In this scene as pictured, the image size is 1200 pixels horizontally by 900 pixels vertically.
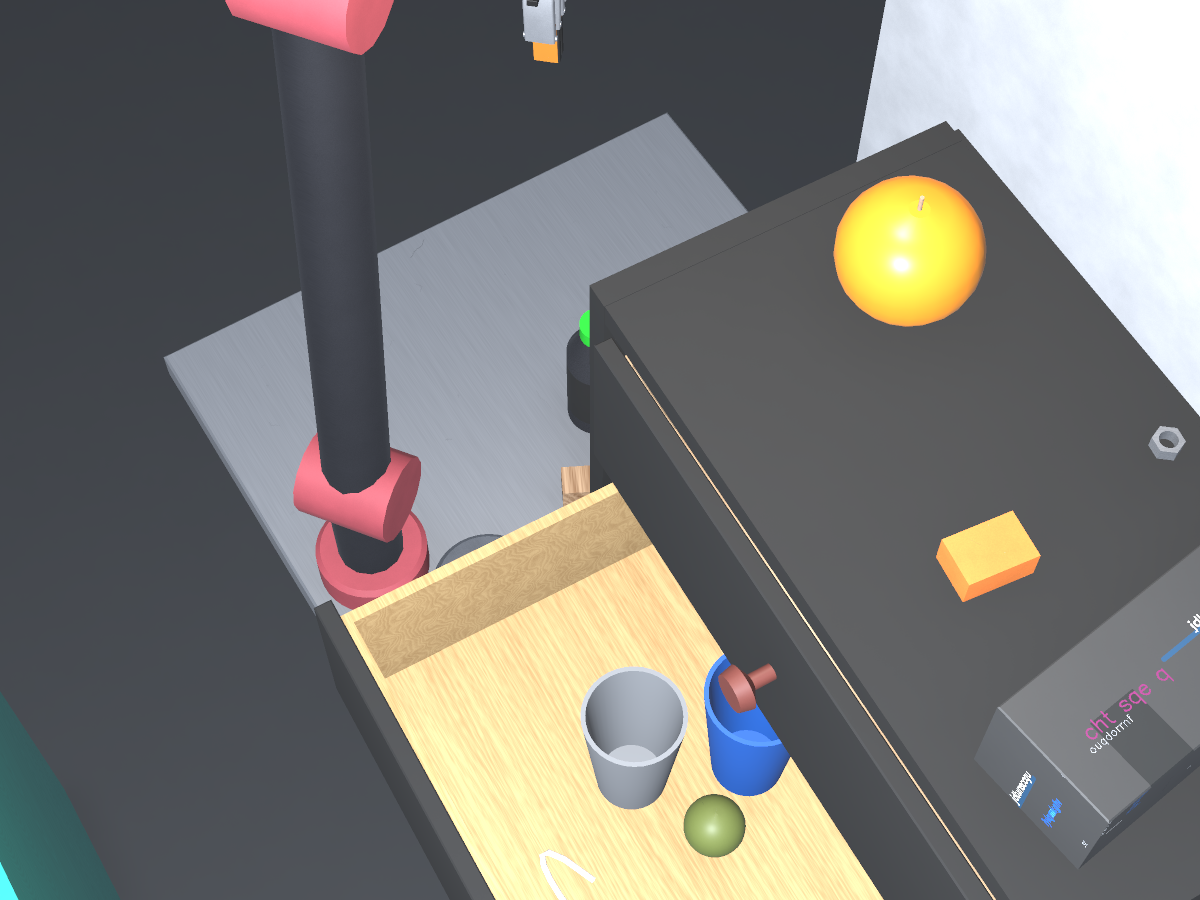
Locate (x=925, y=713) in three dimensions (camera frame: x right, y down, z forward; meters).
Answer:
(0.166, 0.134, 1.003)

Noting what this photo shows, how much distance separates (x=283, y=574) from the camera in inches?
91.30

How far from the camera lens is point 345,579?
1.513 metres

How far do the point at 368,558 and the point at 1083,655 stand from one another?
68.3 centimetres

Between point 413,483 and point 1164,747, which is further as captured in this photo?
point 413,483

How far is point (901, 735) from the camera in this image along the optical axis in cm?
99.7

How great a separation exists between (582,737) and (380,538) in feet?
0.757

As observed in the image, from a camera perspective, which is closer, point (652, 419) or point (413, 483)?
point (652, 419)

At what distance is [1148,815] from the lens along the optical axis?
97.6 centimetres

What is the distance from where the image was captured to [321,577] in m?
1.537

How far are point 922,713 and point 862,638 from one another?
0.165 ft

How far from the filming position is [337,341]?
4.179 feet

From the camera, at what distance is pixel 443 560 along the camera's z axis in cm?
152.1

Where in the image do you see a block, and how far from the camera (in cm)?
[987, 556], 102.5 cm

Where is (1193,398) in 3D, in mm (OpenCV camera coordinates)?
(522, -45, 1729)

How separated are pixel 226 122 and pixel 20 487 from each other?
0.599 meters

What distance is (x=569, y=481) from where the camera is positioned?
1.569 m

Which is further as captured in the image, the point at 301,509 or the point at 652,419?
the point at 301,509
